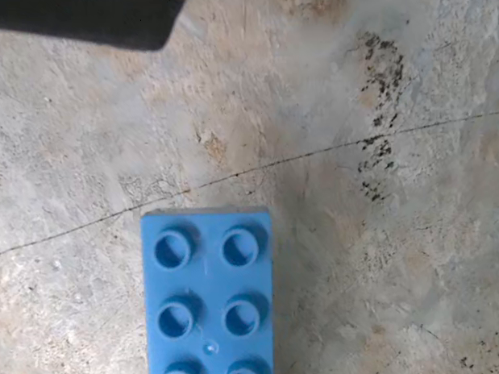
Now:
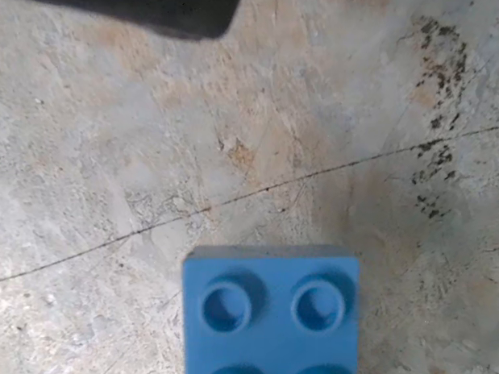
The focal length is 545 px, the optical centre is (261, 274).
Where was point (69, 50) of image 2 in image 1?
[73, 57]
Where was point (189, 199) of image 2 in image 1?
[171, 182]
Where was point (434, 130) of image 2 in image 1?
[376, 127]
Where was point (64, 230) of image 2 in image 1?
[68, 207]
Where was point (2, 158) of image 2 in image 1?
[17, 146]
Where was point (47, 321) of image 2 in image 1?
[53, 282]
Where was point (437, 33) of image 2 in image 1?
[378, 47]
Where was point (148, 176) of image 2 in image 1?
[138, 162]
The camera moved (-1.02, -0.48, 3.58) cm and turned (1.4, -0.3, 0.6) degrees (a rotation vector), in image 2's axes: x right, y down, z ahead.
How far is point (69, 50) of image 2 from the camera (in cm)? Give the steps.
Same point in image 1: (73, 57)
Lens distortion: small, but non-square pixels can throw off triangulation
Depth ≈ 16.2 cm
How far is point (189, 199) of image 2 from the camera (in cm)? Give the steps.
Same point in image 1: (171, 182)
Lens distortion: small, but non-square pixels can throw off triangulation
Depth ≈ 17.0 cm
